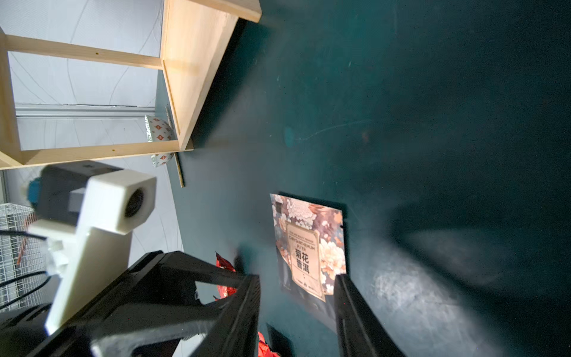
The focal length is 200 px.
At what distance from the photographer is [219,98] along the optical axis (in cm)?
25.4

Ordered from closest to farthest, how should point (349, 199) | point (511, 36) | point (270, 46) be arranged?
point (511, 36)
point (349, 199)
point (270, 46)

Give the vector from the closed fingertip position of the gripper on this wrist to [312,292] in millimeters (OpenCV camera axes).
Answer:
(16, 36, 61)

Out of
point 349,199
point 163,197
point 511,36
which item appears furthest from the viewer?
point 163,197

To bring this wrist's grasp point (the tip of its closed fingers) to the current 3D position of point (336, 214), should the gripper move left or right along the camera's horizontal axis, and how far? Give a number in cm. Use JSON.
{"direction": "right", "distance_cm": 2.8}

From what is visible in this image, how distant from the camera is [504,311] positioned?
0.237 feet

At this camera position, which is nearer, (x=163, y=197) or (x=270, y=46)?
(x=270, y=46)

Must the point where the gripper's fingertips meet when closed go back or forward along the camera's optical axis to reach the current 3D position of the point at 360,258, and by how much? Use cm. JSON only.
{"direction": "forward", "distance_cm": 2.1}

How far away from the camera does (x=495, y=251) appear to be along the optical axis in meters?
0.072

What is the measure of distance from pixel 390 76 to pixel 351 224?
7.6 centimetres

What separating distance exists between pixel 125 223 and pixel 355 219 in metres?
0.140

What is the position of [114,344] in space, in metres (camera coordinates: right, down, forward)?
(-0.095, 0.086, 0.108)

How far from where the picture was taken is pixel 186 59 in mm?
280

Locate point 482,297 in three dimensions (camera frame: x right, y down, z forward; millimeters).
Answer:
(73, 44, 77)

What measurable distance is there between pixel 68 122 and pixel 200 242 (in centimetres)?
64.1

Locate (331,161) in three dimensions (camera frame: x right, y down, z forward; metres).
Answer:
(0.025, -0.007, 0.126)

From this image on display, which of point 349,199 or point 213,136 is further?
point 213,136

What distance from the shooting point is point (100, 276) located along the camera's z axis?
0.129 metres

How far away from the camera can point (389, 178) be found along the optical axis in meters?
0.099

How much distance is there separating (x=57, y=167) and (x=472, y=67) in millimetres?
207

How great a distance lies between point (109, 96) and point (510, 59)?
0.931m

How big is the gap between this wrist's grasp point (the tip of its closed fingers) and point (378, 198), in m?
0.060

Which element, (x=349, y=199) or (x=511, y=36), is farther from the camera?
(x=349, y=199)

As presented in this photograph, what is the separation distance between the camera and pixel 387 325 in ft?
0.356

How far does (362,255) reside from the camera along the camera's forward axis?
116 millimetres

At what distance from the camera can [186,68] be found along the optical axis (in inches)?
11.22

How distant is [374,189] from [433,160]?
2.9 cm
